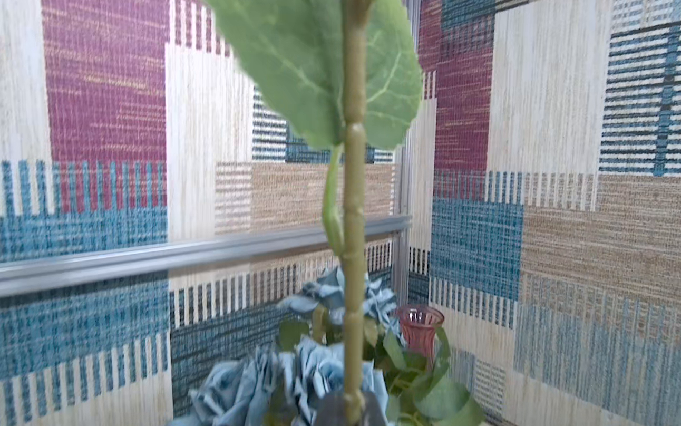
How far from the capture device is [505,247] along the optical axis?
74.2 cm

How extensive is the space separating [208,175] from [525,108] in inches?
23.74

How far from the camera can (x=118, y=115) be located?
0.48 metres

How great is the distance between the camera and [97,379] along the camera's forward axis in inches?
20.34

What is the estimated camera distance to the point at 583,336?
2.130 ft

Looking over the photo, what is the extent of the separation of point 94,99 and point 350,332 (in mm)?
523

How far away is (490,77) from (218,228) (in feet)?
2.00

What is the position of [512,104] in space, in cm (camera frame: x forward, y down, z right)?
(70.2, -20.5, 34.8)

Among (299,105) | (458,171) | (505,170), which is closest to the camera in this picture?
(299,105)

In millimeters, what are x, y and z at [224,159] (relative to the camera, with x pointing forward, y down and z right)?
(594, -84, -193)

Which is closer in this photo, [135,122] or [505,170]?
[135,122]

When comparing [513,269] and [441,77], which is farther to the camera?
[441,77]

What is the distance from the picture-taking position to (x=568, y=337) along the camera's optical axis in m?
0.67

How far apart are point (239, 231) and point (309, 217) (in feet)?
0.51

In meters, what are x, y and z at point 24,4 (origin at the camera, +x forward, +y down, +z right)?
(0.403, -0.220, -0.355)

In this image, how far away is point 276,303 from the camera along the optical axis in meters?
0.71

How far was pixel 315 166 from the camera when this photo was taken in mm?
727

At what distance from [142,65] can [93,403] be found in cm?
44.9

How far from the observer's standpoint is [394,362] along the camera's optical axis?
0.935ft

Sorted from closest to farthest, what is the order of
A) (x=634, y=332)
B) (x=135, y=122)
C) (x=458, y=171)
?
(x=135, y=122), (x=634, y=332), (x=458, y=171)

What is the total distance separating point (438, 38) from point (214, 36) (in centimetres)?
51.4

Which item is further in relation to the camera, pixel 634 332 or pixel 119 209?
pixel 634 332

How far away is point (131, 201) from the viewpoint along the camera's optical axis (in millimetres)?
510
